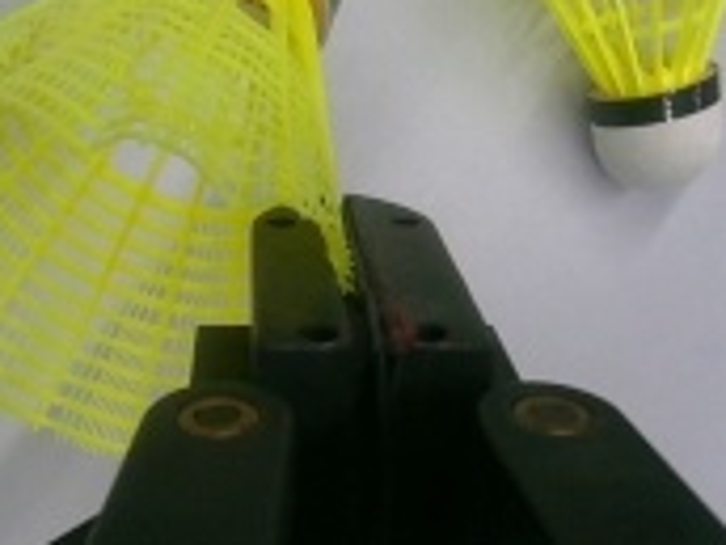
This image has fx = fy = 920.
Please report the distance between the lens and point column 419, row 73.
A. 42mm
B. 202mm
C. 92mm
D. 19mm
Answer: B
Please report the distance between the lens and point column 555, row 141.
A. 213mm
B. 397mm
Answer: A
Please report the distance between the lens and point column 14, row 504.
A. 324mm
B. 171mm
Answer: B
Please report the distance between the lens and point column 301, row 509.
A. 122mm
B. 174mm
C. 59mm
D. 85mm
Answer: D
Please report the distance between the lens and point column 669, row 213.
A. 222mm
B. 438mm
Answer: A
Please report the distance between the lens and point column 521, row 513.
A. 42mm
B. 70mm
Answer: B
